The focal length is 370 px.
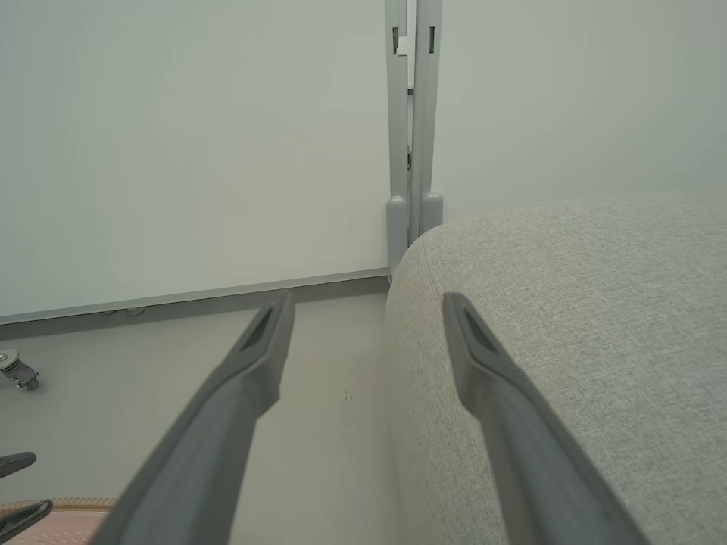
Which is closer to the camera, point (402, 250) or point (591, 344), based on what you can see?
point (591, 344)

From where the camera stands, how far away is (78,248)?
650 millimetres

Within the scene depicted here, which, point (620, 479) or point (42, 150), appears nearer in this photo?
point (620, 479)

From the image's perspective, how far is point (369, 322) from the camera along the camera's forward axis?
73.6 cm

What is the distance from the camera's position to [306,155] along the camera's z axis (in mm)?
617

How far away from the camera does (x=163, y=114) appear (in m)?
0.551

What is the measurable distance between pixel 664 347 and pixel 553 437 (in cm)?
20.3

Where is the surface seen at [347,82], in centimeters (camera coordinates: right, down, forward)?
(-2.5, -29.1, 56.4)

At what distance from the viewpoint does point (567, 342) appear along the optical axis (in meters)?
0.230

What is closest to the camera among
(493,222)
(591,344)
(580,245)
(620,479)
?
(620,479)

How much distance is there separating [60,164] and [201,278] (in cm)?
29.3

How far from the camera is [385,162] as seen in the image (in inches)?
25.35

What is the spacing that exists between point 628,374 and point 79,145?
0.732 m

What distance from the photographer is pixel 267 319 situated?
9.6 cm

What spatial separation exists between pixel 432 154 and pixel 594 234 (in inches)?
15.06

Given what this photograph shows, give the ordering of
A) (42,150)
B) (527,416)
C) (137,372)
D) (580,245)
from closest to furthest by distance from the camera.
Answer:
(527,416), (580,245), (42,150), (137,372)

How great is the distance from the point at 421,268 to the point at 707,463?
9.30 inches

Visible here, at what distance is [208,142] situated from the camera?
1.915ft

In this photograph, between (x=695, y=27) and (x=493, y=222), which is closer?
(x=493, y=222)

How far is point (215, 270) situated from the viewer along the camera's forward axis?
2.356 ft

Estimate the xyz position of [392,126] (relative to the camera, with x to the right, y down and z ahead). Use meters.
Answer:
(0.048, -0.242, 0.612)

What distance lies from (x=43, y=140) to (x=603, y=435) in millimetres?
766

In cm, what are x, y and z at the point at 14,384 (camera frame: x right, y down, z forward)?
(-66.5, 21.5, 66.8)
